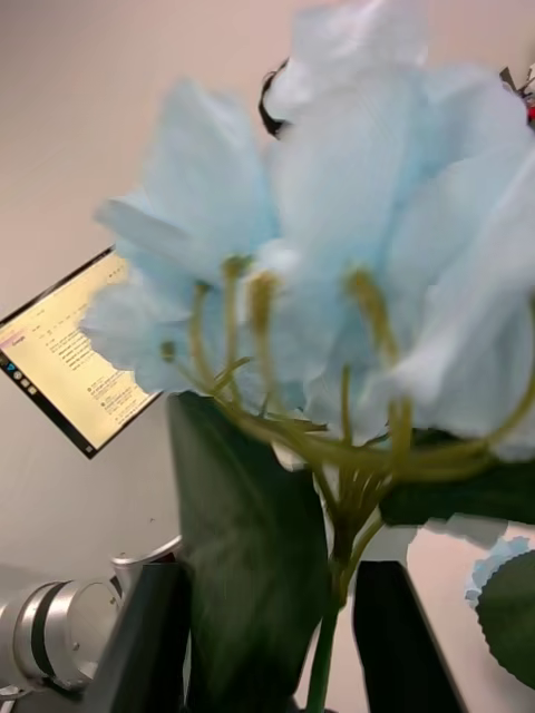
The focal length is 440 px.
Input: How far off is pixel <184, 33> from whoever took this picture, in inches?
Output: I'd estimate 78.1 in.
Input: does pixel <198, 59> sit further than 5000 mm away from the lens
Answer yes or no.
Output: no
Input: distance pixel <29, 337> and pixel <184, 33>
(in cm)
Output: That's roughly 153.4 cm.
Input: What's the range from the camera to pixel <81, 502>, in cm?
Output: Approximately 247.0 cm.
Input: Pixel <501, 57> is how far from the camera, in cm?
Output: The camera is 208.5 cm from pixel <501, 57>.
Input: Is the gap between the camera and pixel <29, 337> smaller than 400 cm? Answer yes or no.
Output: yes
